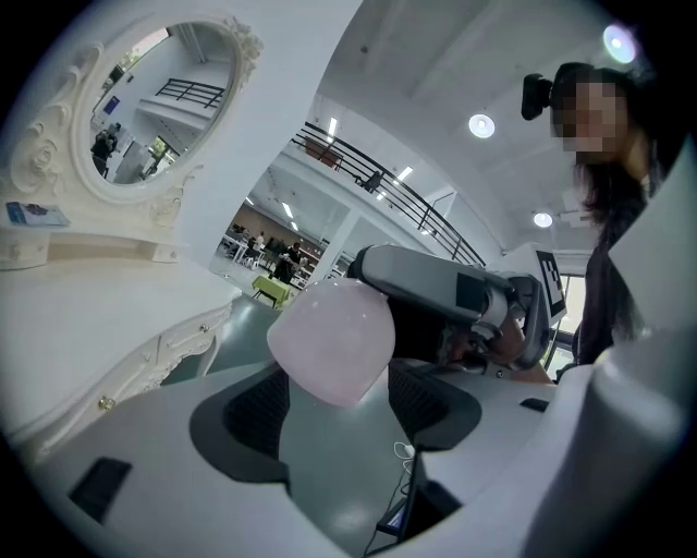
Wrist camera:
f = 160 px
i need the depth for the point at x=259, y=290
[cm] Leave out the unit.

307.4

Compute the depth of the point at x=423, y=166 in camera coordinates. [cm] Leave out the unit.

395.3

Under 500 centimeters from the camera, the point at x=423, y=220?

yes

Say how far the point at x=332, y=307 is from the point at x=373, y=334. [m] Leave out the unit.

0.024

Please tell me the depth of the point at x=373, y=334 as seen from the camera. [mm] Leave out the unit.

78

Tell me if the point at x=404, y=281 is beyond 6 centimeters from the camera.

yes

